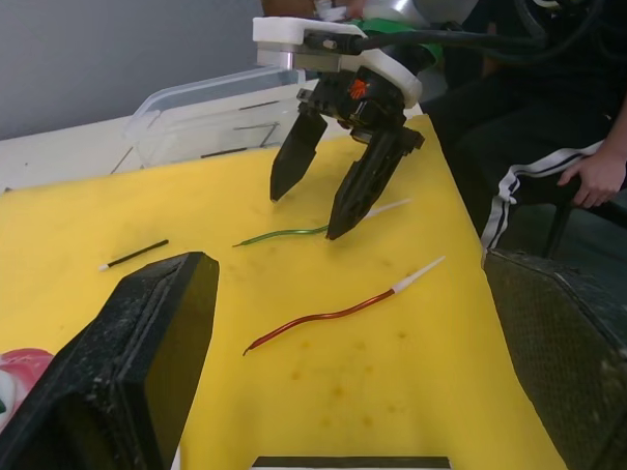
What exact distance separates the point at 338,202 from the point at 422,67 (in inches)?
4.21

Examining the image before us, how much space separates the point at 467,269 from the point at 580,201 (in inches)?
37.18

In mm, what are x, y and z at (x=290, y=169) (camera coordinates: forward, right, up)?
(318, -19, 51)

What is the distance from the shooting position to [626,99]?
2.906 ft

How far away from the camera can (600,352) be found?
0.062 metres

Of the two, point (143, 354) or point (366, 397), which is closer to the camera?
point (143, 354)

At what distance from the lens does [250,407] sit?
0.205m

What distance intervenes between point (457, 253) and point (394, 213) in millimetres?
58

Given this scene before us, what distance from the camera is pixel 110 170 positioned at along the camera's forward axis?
49.0cm

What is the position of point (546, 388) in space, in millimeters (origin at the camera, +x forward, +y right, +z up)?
(75, 43, -28)

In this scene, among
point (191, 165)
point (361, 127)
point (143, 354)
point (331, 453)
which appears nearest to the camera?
point (143, 354)

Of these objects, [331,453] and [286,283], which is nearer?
[331,453]

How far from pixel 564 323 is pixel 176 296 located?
68mm

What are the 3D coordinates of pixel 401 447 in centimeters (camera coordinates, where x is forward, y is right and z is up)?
(17.8, 3.8, -9.3)

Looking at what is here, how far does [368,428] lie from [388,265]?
104mm

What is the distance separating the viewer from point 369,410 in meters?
0.193

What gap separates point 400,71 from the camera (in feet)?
0.801

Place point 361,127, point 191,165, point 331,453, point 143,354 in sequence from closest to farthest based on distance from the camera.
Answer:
point 143,354 < point 331,453 < point 361,127 < point 191,165

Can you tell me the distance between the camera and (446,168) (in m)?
0.333

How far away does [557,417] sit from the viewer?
2.85 inches

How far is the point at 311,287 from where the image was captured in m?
0.260

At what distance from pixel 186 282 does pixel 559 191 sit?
1127 mm
